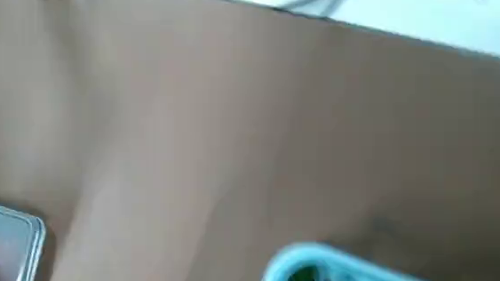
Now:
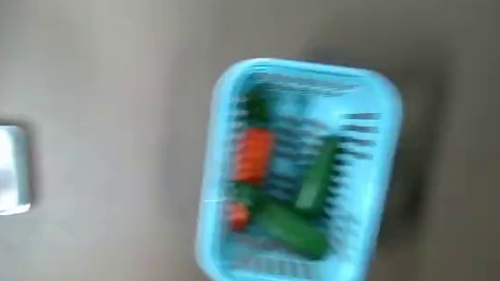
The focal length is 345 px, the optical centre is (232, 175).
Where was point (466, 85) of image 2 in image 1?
out of view
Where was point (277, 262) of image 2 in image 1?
out of view
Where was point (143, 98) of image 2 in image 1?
[184, 223]
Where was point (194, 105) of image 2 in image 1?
[235, 244]
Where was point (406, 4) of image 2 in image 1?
[485, 196]
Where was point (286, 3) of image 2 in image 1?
[355, 165]
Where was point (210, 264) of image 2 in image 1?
out of view
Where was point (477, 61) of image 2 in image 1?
out of view
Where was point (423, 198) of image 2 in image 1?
out of view
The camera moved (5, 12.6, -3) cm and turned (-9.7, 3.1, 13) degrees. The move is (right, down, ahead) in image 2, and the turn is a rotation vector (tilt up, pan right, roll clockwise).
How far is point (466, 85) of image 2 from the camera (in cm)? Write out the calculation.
In image 1: out of view, so can't triangulate
Depth ≈ 51.2 cm
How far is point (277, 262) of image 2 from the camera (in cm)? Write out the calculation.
In image 1: out of view, so can't triangulate
Depth ≈ 48.0 cm
